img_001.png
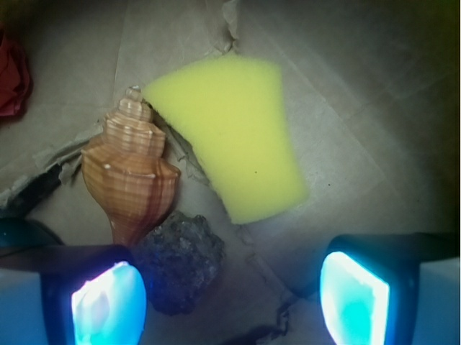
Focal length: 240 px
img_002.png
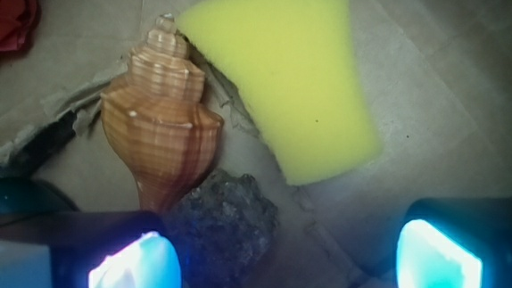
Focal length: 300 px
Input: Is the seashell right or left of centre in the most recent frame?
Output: Left
